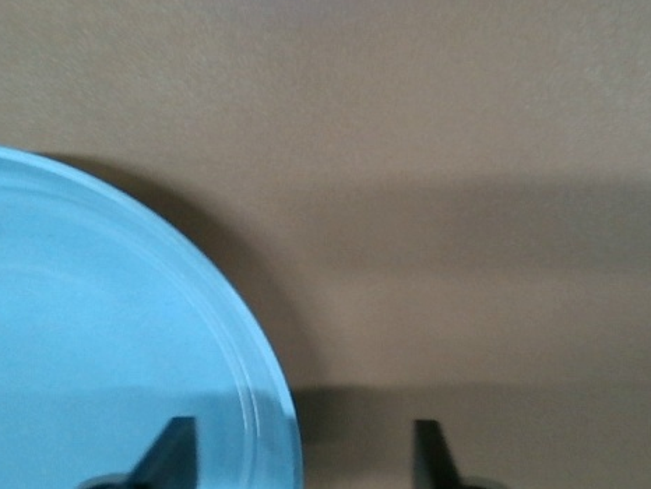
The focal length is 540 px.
How far from point (601, 161) is the blue plate at (48, 358)? Use mm. No need to be exact.
=> 189 mm
How far from point (11, 478) is point (240, 359)? Use mm. No need to be exact.
=> 94 mm
How far from point (386, 433) is point (384, 383)? Use mm. No need to be exact.
=> 19 mm
How far from point (263, 278) is point (588, 315)? Use mm. No need to be exact.
=> 108 mm
Give me the range from the camera to the blue plate at (48, 358). Use mm. No need to be exact.
=> 179 mm
Where along the depth axis is point (588, 315), counting from the camera? Use mm. No need to be exact.
=> 174 mm
